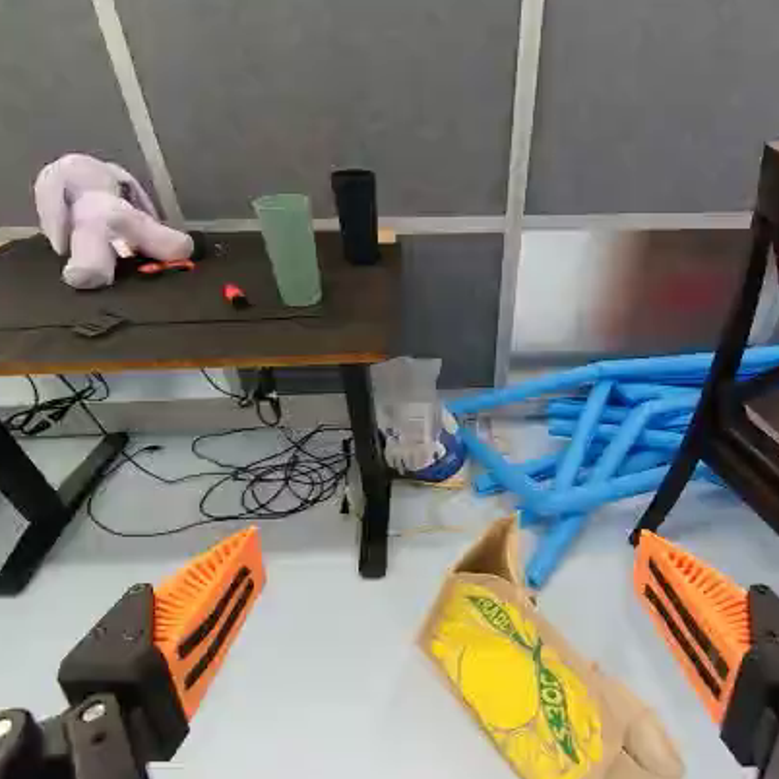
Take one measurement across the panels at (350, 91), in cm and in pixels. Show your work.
Real size: about 77.5 cm
Edges: (144, 91), (512, 91)
Size in the image = 512 - 144 = 368 px
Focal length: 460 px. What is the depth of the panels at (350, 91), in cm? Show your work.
Distance = focal length * real size / size in the image = 460 * 77.5 / 368 = 96.9 cm
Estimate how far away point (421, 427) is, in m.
1.26
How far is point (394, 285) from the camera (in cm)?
89.0
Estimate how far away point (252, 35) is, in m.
0.90
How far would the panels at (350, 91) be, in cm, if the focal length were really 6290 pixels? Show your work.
Distance = focal length * real size / size in the image = 6290 * 77.5 / 368 = 1324.7 cm
